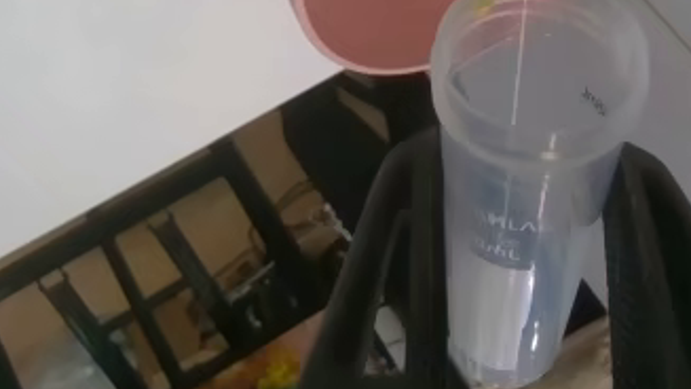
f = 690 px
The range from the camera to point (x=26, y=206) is 0.352m.
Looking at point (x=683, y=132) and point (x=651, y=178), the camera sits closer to point (x=651, y=178).
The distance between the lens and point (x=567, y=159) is 0.101m.
